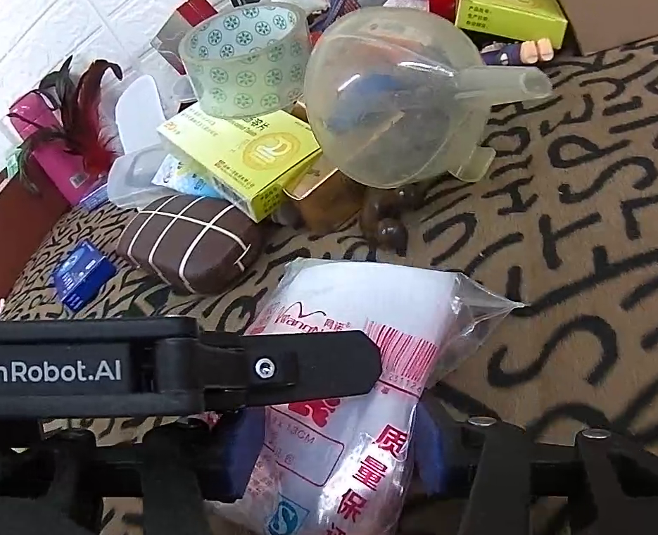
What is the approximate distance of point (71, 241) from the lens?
61.3 centimetres

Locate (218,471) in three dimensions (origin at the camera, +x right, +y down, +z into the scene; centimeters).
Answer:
(-2.0, 3.7, 9.1)

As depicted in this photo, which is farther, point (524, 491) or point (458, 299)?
point (458, 299)

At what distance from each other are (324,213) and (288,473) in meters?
0.187

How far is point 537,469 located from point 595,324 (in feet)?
0.293

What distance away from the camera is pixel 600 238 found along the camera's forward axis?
0.180 metres

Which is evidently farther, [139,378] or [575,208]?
[575,208]

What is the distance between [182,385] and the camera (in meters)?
0.087

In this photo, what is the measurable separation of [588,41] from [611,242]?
0.171 meters

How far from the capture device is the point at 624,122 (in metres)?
0.218

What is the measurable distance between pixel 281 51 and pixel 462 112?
15.5 cm

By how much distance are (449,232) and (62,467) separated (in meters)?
0.194

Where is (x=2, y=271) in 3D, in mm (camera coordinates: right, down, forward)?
(-470, 5, 653)

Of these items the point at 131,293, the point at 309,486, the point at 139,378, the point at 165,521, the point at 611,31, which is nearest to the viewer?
the point at 165,521

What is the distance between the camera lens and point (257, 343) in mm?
110

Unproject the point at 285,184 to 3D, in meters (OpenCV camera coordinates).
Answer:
(-0.025, -0.048, 0.302)

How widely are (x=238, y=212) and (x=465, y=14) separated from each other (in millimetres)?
183

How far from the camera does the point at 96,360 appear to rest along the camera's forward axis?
88 mm

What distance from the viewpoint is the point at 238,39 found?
324 mm

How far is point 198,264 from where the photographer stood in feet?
0.989

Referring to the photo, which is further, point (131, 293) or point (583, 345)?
point (131, 293)

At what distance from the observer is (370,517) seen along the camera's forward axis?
11.9 cm

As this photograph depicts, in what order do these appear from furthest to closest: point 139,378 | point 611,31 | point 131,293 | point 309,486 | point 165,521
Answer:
point 131,293, point 611,31, point 309,486, point 139,378, point 165,521
